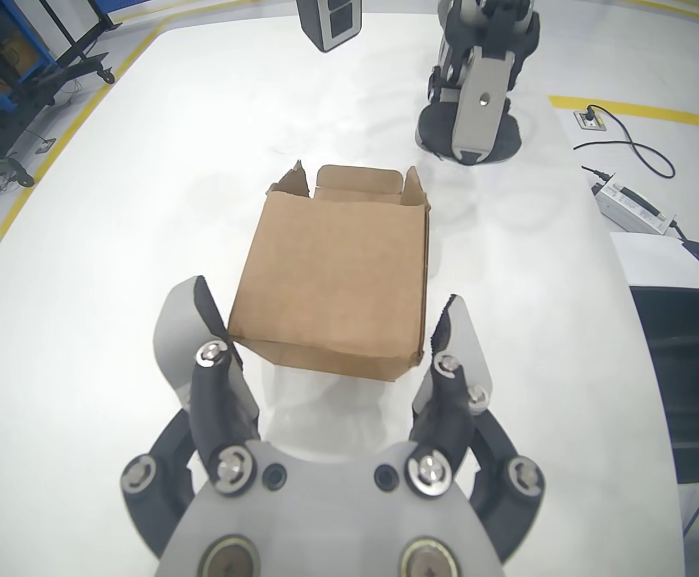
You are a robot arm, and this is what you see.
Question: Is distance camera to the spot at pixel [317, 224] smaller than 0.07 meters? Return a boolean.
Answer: False

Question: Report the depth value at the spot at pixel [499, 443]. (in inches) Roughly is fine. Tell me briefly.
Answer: Seen from the camera, the spot at pixel [499, 443] lies at a depth of 3 inches.

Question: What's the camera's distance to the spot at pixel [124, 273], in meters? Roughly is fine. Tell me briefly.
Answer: The camera sees the spot at pixel [124, 273] at a depth of 0.22 meters.

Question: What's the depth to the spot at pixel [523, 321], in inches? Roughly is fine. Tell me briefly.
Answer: Relative to the camera, the spot at pixel [523, 321] sits at a depth of 7 inches.

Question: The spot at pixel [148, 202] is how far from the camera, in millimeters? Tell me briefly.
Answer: From the viewpoint of this photo, the spot at pixel [148, 202] is 252 millimeters away.

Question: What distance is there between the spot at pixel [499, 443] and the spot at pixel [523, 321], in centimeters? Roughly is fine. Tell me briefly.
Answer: From the spot at pixel [499, 443] to the spot at pixel [523, 321] it is 14 centimeters.

